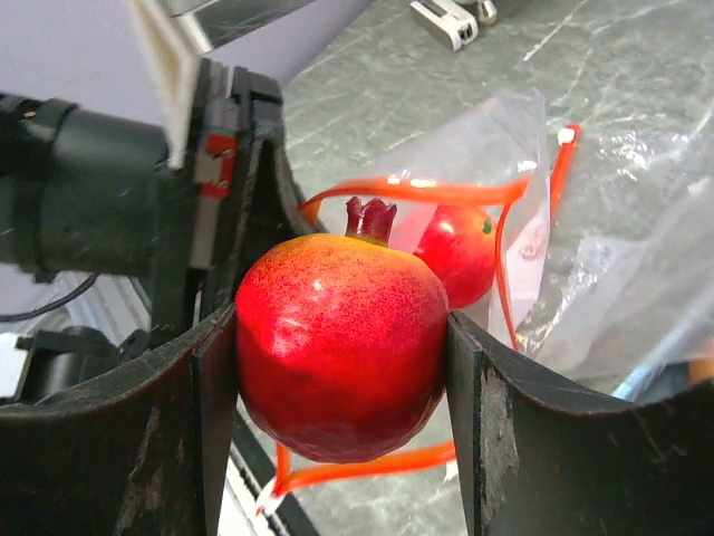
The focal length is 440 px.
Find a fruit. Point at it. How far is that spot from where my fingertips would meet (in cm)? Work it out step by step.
Where the fingertips would meet: pixel (356, 314), depth ≈ 14.9 cm
Fruit: pixel (343, 315), depth ≈ 11.6 cm
Forward = object depth - fingertip depth = 11.6 - 14.9 = -3.3 cm
Right of the fingertips ≈ -0.3 cm
Down from the fingertips ≈ -0.3 cm
Total distance = √(forward² + right² + down²) = √((-3.3)² + (-0.3)² + (-0.3)²) = 3.3 cm
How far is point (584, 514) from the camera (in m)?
0.06
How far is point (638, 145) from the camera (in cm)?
39.5
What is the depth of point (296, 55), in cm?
65.0
